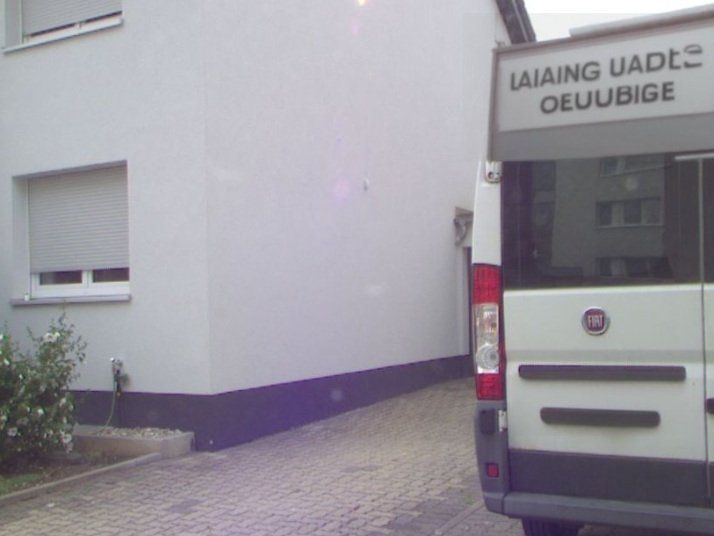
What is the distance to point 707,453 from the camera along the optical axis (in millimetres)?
3564

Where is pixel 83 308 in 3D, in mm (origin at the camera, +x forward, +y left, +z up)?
(8718, 2823, -407)

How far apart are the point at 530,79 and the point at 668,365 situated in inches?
54.1

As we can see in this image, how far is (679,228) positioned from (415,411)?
7025mm

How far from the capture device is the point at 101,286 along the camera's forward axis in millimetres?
8946

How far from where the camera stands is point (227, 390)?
810 cm

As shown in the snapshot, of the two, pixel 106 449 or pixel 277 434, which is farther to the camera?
pixel 277 434

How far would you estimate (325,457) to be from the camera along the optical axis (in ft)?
25.1

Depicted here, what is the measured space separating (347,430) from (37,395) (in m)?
3.37

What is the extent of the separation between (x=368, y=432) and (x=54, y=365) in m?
3.31

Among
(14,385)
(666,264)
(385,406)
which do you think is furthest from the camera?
(385,406)

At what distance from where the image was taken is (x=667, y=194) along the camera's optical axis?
3.70m

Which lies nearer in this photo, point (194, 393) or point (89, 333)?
point (194, 393)

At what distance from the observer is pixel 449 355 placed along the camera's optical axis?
43.5 ft

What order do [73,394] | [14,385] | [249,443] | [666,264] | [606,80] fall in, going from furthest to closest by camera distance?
[249,443] > [73,394] > [14,385] > [606,80] > [666,264]

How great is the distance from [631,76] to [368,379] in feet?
24.1

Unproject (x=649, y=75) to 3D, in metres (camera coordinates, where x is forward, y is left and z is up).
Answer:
(3.78, -1.23, 0.78)

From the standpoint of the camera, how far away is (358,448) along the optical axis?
8.03 metres

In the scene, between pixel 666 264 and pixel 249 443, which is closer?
pixel 666 264

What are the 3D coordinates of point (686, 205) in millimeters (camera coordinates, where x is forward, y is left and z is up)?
(3620, -1335, 242)

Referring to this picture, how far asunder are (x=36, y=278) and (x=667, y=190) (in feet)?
24.6

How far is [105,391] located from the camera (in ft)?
27.9

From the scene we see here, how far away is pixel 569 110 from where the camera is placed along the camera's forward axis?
394 centimetres
